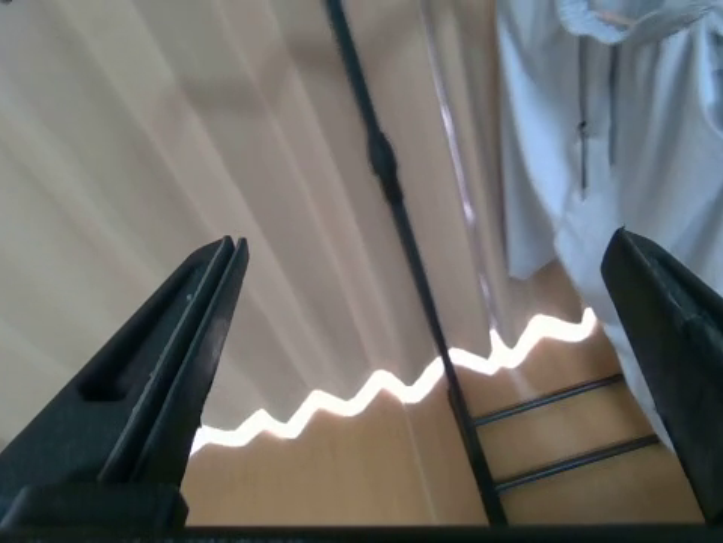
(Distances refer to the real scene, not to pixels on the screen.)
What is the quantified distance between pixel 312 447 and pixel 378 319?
1.430 feet

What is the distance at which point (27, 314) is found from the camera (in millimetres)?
974

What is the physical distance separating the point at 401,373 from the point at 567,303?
1.476 feet

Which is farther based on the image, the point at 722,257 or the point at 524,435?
the point at 524,435

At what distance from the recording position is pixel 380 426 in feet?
4.159

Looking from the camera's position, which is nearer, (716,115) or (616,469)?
(716,115)

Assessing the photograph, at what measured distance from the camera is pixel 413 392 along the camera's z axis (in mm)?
1289

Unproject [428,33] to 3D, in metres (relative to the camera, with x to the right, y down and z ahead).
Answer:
(0.100, -0.352, 0.722)

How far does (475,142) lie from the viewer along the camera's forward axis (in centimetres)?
83.9

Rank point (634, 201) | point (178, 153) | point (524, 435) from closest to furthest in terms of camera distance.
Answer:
point (634, 201), point (178, 153), point (524, 435)

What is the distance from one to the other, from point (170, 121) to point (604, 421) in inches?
42.39

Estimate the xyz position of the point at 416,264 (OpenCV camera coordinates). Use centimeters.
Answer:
(7.1, -0.9, 63.3)

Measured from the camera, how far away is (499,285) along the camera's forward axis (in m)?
1.117

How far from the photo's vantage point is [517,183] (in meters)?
0.910

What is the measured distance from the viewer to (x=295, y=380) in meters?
1.209

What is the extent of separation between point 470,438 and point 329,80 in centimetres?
81.6

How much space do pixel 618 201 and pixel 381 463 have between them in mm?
851

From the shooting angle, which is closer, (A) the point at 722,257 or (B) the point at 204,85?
(A) the point at 722,257

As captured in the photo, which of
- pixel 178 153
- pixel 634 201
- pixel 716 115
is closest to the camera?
pixel 716 115

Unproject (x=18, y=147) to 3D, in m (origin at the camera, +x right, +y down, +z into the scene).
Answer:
(-0.522, -0.190, 0.771)

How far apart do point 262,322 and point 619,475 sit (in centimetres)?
82.7

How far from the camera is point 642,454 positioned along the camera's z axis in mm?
1020

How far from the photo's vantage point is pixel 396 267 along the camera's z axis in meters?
1.017
